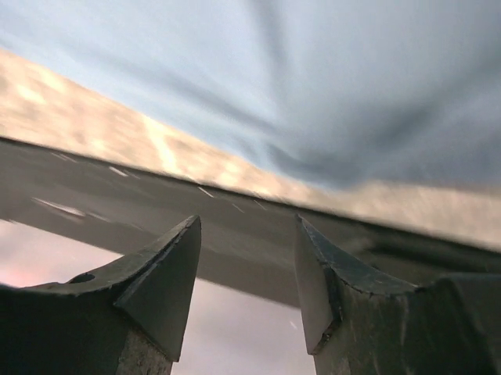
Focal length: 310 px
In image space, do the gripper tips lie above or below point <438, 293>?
above
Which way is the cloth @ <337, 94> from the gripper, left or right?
right
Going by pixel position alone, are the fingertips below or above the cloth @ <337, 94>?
below
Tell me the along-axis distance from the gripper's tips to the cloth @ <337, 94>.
2.1in
